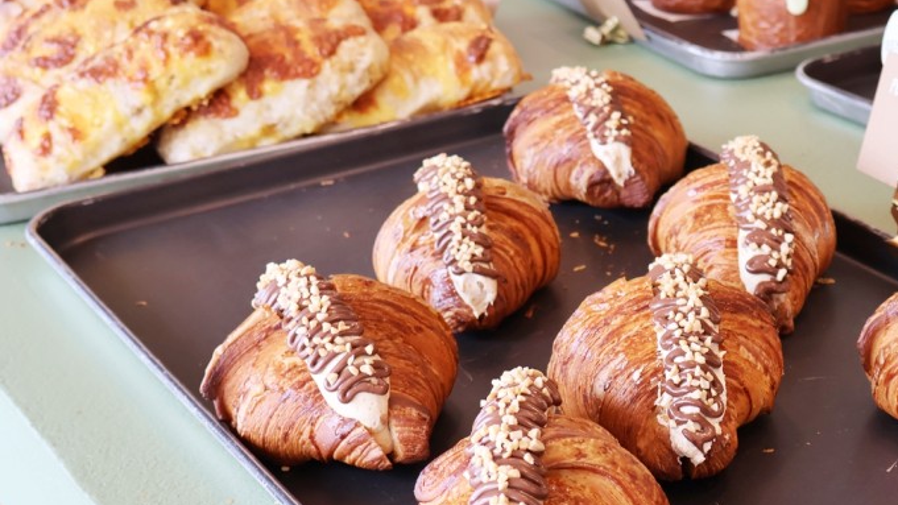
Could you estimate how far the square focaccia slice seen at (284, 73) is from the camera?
120.7 centimetres
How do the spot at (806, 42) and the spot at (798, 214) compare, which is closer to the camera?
the spot at (798, 214)
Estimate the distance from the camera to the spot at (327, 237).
112.2 centimetres
